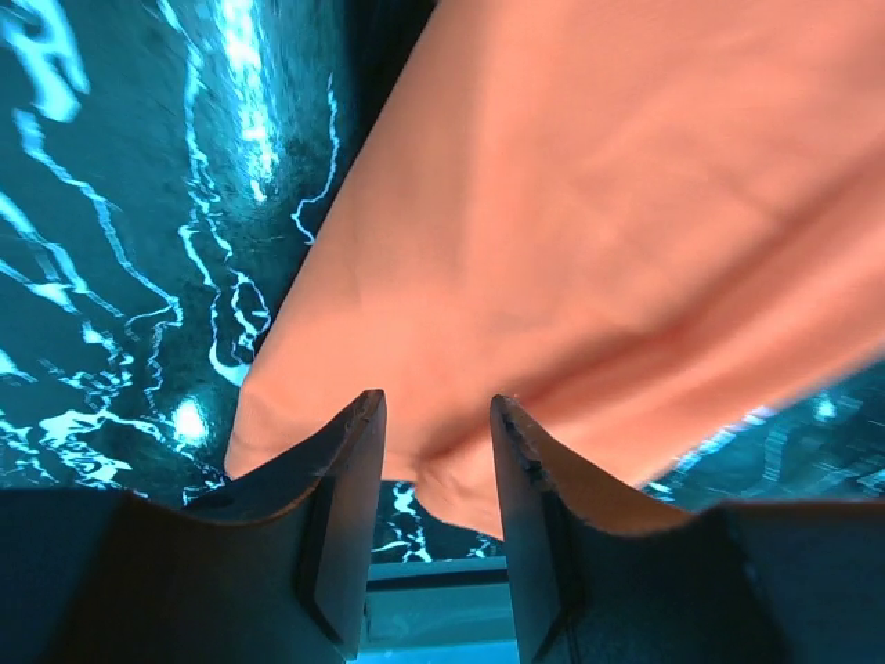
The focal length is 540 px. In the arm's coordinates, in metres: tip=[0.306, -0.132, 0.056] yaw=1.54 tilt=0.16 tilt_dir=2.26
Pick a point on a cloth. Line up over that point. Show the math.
Cloth: at (606, 217)
Where the gripper would land: (424, 307)
Offset right in the image ≈ 0.056 m
Offset up in the image ≈ 0.031 m
Image right, in the arm's axes = (cos(yaw), sin(yaw)) = (cos(1.54), sin(1.54)) = (0.031, 1.000)
Image up, in the arm's axes = (-sin(yaw), cos(yaw)) = (-1.000, 0.031)
Move = offset right · image right + offset up · image up = 0.056 · (0.031, 1.000) + 0.031 · (-1.000, 0.031) = (-0.029, 0.057) m
New position = tip + move = (0.306, -0.132) + (-0.029, 0.057) = (0.277, -0.075) m
Length of the move = √((-0.029)² + 0.057²) = 0.064 m
Lined up to begin with (within 0.02 m)? 0.064 ≥ 0.02, so no
